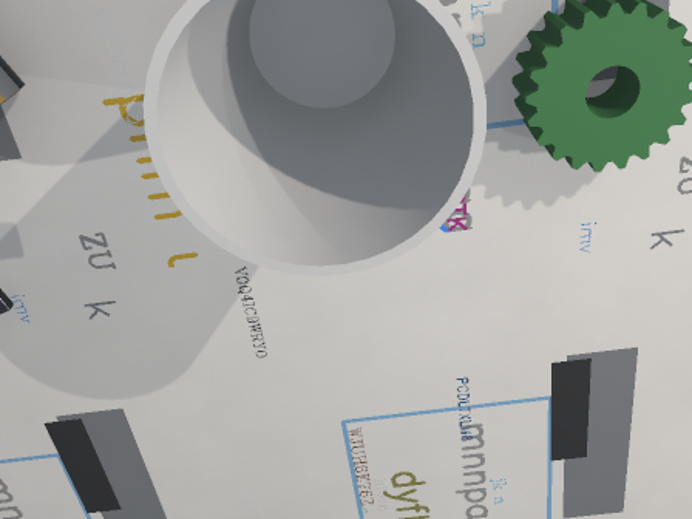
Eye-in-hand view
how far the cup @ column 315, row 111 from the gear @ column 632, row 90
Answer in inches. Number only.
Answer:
4.2
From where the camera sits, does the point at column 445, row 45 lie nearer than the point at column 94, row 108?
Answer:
yep
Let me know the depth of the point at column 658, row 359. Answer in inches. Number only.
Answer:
12.5
